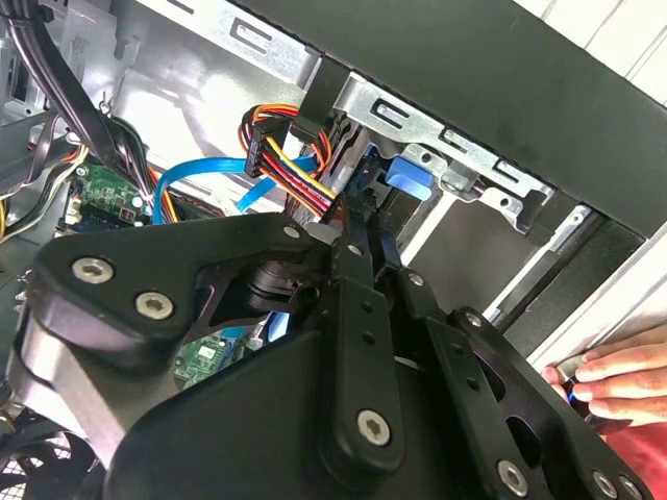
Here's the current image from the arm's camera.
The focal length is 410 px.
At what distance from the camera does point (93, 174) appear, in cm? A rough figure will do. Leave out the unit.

30

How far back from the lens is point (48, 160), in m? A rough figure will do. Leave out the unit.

0.24

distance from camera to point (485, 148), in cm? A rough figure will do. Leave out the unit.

14

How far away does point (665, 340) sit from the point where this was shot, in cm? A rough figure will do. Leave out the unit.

38

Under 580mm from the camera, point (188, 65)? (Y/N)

Y

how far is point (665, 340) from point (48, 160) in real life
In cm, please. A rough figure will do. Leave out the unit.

52

